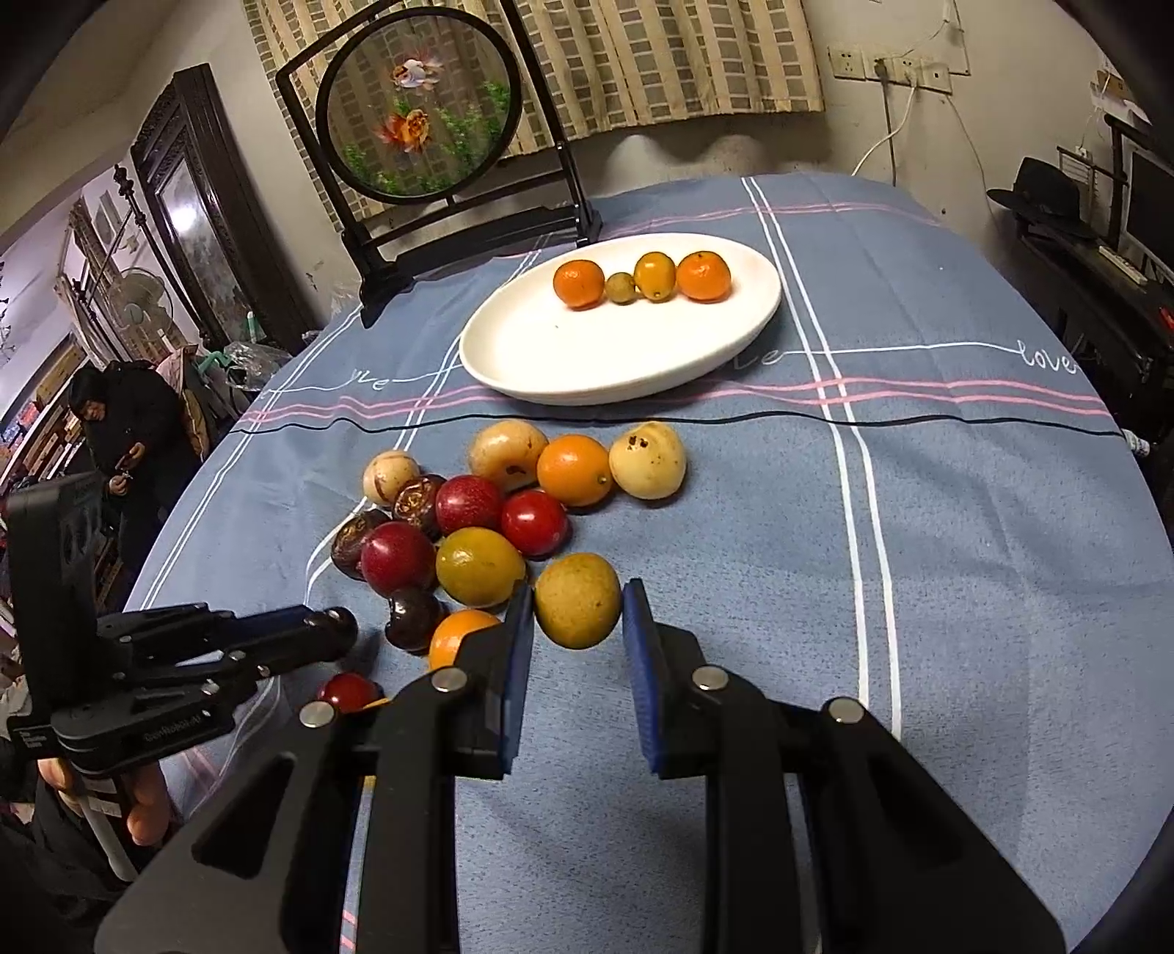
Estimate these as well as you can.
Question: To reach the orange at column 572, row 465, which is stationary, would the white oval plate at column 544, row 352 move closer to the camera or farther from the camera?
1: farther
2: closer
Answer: 2

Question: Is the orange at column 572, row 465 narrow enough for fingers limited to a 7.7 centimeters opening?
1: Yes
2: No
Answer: 1

